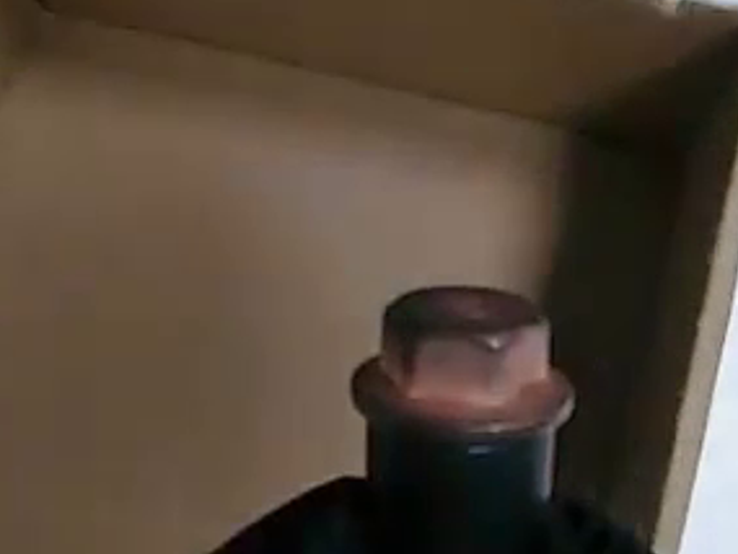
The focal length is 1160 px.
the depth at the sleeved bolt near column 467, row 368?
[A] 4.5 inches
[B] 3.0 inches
A
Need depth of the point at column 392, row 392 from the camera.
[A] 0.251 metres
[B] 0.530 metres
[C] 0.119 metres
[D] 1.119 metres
C
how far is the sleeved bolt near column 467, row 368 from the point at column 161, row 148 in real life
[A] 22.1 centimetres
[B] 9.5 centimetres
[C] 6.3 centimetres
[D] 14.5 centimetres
D
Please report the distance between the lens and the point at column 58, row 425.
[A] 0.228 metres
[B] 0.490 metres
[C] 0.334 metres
A
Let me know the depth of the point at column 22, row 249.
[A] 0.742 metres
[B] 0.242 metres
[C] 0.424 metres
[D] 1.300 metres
B
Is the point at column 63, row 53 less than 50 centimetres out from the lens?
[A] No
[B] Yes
B
